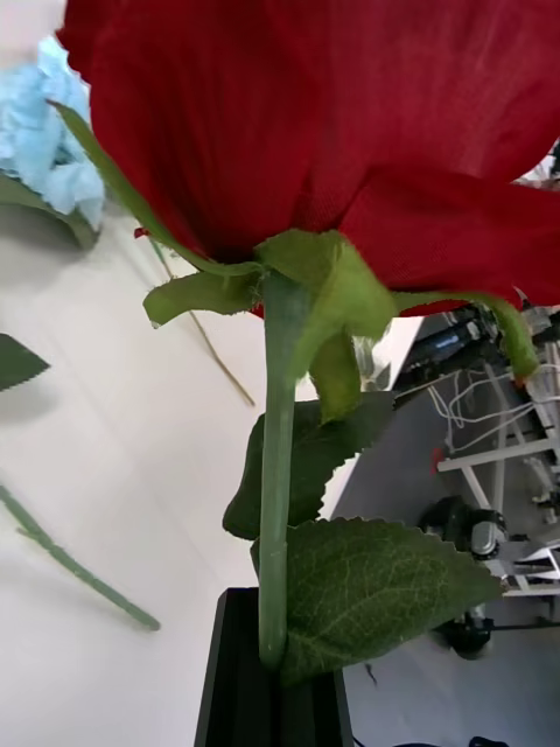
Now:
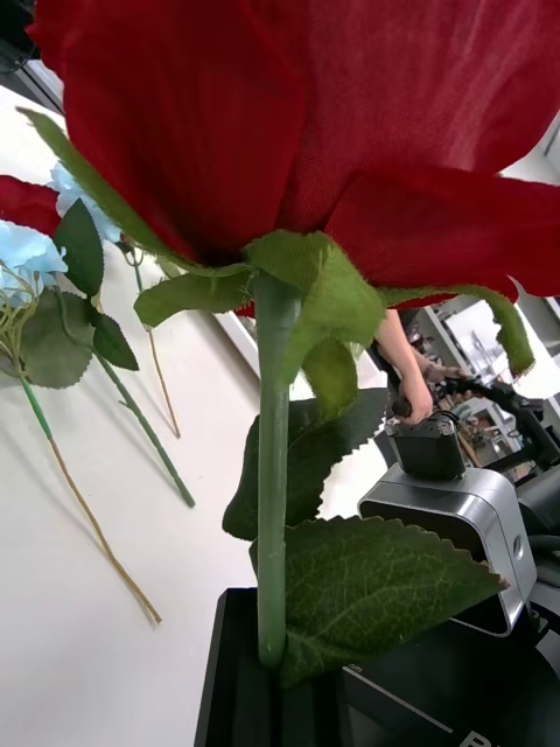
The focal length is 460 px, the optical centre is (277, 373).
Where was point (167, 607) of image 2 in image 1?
[257, 396]
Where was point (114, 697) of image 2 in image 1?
[230, 450]
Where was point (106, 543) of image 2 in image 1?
[211, 347]
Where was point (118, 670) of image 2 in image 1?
[230, 434]
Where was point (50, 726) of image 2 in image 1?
[196, 461]
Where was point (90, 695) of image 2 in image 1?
[216, 446]
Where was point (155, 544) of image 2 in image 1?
[245, 350]
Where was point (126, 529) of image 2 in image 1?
[223, 337]
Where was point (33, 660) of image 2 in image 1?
[178, 421]
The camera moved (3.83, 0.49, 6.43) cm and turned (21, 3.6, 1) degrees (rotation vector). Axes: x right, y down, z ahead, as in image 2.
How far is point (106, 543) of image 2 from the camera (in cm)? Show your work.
In image 1: (211, 347)
Lens distortion: small
Without the rotation = (211, 347) rotated by (-21, -3.6, -1) degrees = (178, 523)
Shift in x = 178 - 106 = 72 px
Pixels from centre = 178 - 277 = -99 px
Depth = (focal length × move right - pixels from centre × move ahead) / shift = (460 × 3.83 - (-99) × 6.43) / 72 = (1761.8 - (-636.57)) / 72 = 2398.37 / 72 = 33.3 cm
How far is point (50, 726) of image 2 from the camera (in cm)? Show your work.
In image 1: (196, 461)
Lens distortion: too large to triangulate
Depth ≈ 24.1 cm
